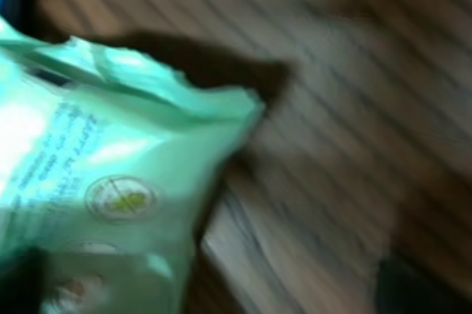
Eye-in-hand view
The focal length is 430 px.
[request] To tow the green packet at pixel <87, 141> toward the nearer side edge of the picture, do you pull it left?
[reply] yes
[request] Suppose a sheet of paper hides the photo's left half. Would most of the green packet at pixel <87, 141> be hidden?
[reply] yes
